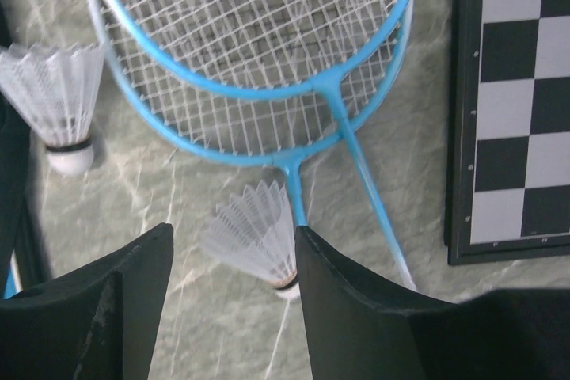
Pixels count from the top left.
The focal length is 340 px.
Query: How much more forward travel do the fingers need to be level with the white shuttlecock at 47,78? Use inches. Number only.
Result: 2.8
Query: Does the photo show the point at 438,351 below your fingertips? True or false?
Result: true
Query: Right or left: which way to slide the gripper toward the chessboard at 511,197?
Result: right
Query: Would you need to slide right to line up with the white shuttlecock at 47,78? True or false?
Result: false
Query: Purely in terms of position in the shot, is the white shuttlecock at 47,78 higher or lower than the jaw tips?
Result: higher
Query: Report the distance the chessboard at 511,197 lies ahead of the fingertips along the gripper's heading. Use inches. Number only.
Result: 2.5
